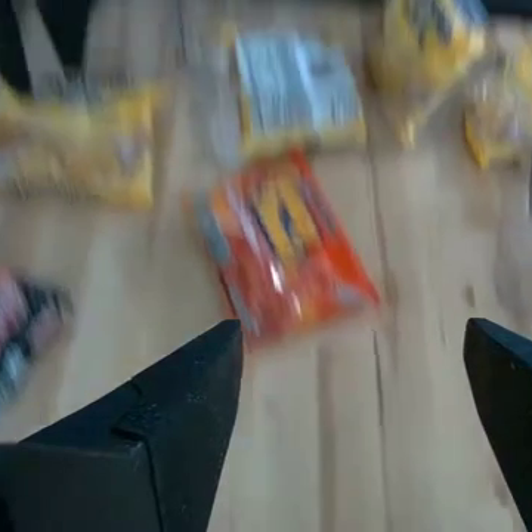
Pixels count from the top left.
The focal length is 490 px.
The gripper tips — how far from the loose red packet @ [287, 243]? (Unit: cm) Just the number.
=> 25.5
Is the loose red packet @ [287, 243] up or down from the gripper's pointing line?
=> down
